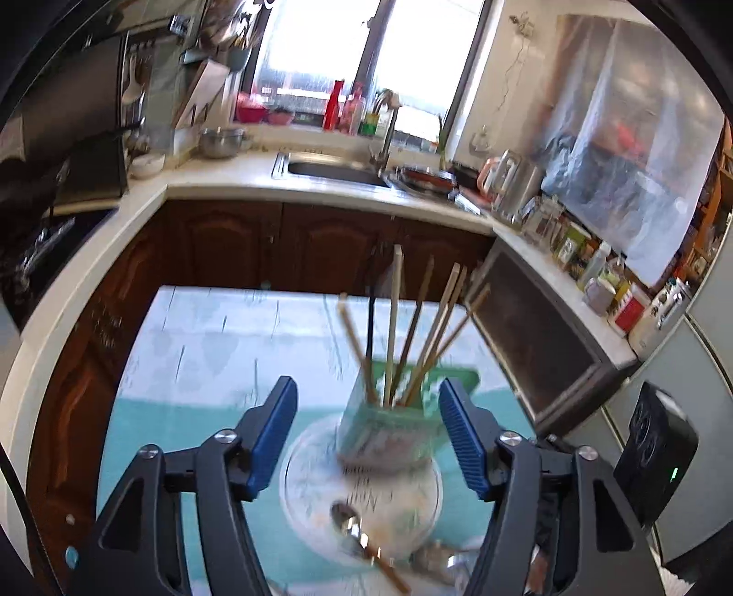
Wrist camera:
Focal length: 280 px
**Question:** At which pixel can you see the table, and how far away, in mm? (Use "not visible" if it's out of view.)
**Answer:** (206, 349), 375 millimeters

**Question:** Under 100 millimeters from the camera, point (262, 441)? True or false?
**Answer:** true

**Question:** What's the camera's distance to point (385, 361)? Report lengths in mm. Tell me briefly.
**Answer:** About 260 millimeters from the camera.

